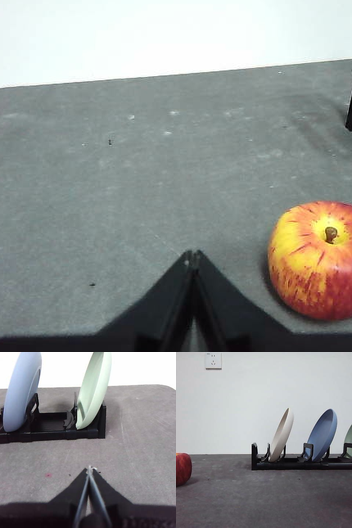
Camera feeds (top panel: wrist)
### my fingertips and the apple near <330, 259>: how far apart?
Estimated at 0.118 metres.

